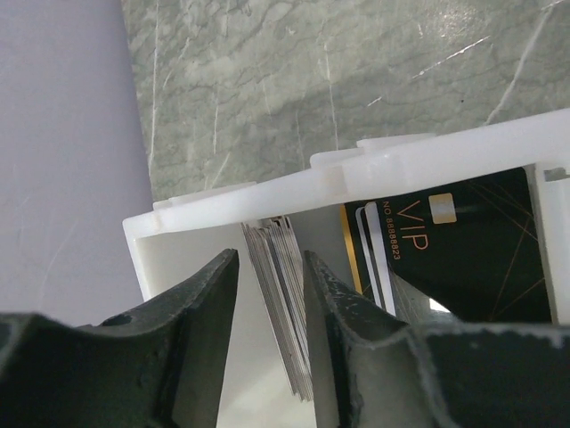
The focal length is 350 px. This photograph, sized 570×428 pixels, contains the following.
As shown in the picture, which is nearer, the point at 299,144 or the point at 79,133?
the point at 299,144

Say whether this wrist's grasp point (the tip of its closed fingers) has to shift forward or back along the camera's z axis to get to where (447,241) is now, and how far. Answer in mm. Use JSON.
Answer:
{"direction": "back", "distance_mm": 20}

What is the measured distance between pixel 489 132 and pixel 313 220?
4.58 inches

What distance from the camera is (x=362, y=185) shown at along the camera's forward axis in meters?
0.08

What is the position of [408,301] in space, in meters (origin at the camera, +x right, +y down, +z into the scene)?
(0.052, 0.036, 0.146)

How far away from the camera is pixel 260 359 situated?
0.671 ft

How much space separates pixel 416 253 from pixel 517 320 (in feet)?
0.13

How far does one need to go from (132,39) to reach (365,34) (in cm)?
20.7

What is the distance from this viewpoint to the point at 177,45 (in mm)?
237

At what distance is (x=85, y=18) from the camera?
0.27m

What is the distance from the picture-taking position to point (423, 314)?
0.14 metres

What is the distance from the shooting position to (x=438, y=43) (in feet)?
0.44

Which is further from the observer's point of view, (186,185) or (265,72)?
(186,185)

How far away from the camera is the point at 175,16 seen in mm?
233

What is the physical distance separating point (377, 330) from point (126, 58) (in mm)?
320

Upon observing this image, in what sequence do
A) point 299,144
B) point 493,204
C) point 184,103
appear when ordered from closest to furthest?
point 493,204
point 299,144
point 184,103

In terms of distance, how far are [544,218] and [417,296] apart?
0.07m

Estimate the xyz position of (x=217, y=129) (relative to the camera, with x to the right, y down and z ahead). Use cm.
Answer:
(-4.4, -5.7, 22.9)

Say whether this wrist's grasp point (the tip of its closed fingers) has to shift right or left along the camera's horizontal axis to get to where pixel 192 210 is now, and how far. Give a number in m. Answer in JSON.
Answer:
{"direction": "left", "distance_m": 0.035}

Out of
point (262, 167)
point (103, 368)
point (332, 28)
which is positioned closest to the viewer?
point (103, 368)

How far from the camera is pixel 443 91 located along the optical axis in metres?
0.14

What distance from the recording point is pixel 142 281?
16.9 cm

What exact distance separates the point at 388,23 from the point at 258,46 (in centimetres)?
7.6

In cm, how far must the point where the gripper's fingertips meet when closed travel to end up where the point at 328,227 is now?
4.3

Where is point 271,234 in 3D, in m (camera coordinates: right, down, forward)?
(-0.008, 0.011, 0.209)

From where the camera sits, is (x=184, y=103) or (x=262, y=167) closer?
(x=262, y=167)

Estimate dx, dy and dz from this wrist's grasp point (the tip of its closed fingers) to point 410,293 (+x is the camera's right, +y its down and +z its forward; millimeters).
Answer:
(51, 13, -5)
